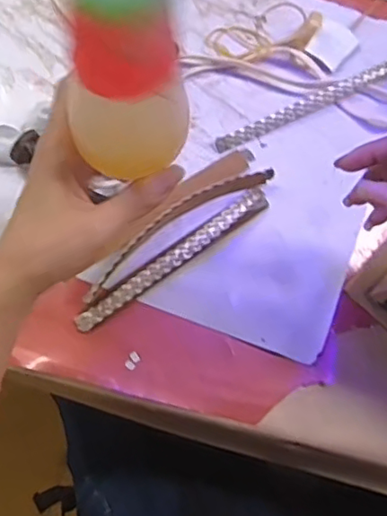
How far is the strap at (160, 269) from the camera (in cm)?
46.8
